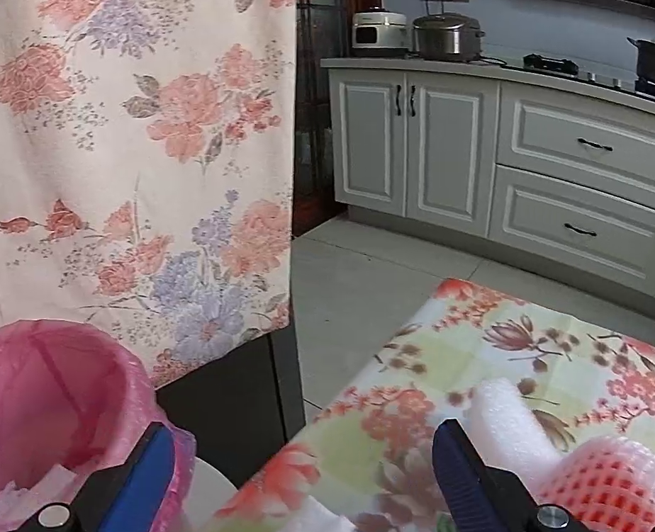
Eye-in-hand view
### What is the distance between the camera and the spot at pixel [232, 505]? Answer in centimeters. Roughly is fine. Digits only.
25

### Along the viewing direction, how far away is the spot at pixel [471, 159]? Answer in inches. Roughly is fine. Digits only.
63

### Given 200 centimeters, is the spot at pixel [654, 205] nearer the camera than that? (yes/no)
yes

